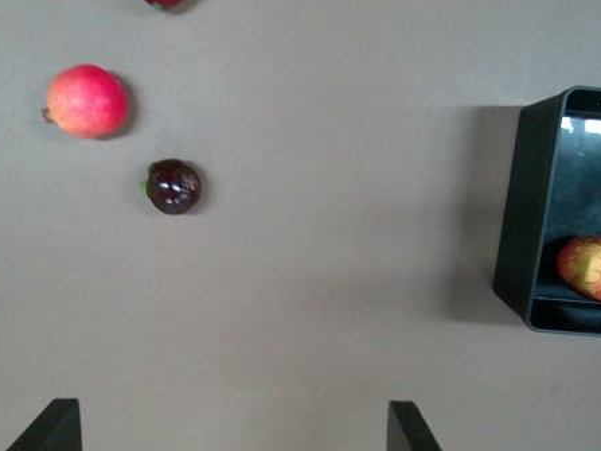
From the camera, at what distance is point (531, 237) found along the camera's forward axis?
1.770 feet

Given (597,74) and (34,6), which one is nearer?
(34,6)

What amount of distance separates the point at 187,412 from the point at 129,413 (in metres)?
0.07

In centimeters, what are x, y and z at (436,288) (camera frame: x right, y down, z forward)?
(16.0, 7.5, 62.9)

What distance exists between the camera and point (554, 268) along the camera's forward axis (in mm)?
635

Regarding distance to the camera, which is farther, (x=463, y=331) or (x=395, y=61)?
(x=463, y=331)

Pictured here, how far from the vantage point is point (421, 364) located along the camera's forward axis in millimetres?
640

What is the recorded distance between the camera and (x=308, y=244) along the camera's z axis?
610 mm

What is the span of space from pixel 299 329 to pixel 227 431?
0.518 feet

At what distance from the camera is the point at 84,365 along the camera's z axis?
613 millimetres

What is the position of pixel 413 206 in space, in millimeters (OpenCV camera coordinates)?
(129, -22, 613)

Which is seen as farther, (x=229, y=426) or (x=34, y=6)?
(x=229, y=426)

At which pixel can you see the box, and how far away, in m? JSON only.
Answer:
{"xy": [531, 212], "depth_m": 0.545}

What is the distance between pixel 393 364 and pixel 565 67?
0.39m

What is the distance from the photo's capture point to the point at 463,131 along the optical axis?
0.60m

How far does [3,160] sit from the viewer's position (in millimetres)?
573

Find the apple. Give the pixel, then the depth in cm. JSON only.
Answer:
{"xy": [600, 268], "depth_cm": 56.8}

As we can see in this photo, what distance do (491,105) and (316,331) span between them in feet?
1.08

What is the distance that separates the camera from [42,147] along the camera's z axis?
1.884ft
